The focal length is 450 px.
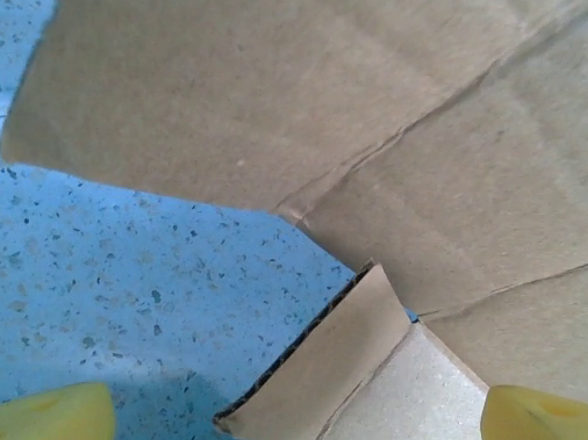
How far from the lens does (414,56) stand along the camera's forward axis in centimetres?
5.9

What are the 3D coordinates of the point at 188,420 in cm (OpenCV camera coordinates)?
(-3.5, 6.6, 14.5)

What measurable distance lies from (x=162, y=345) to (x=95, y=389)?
66mm

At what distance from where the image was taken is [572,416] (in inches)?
2.89

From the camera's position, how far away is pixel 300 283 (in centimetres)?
19.5

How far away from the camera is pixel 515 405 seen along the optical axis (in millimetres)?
79

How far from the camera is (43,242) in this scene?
14.3 centimetres

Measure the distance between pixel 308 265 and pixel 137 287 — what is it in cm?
7.7

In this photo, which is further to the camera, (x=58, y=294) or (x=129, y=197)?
(x=129, y=197)

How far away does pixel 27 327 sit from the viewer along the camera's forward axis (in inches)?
5.15

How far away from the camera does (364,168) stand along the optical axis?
8.1cm

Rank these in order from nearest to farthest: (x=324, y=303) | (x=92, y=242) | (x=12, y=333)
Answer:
(x=12, y=333), (x=92, y=242), (x=324, y=303)

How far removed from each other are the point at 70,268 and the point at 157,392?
0.049 m

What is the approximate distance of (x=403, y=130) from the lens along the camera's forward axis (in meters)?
0.074

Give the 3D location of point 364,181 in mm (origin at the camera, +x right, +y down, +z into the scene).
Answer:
(13, -7, 84)

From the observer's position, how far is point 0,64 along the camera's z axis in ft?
0.524

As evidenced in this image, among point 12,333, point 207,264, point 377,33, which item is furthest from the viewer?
point 207,264

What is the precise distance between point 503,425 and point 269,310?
0.109 metres

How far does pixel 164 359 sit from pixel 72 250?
1.85 inches

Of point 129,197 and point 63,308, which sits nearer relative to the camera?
point 63,308

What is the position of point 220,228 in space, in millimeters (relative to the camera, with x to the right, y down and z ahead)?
(-30, 3, 183)

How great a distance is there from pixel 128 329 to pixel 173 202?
0.053 meters

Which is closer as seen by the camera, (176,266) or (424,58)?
(424,58)
